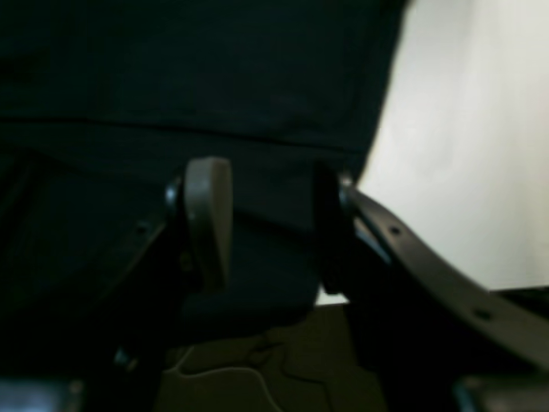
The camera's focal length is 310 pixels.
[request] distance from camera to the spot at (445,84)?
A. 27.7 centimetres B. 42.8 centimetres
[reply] A.
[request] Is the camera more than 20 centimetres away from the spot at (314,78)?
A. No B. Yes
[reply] B.
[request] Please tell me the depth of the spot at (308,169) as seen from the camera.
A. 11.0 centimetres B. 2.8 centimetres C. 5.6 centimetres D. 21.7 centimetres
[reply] D.
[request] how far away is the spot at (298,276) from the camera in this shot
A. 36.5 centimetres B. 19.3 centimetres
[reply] B.
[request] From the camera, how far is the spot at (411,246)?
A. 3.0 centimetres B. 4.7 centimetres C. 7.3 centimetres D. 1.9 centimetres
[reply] C.
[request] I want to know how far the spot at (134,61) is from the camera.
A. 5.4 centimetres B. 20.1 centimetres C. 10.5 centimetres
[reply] B.
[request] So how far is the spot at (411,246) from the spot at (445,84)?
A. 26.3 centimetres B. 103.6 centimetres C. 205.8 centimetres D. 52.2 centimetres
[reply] A.
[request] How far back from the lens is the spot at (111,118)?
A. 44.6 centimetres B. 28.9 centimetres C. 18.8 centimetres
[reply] C.
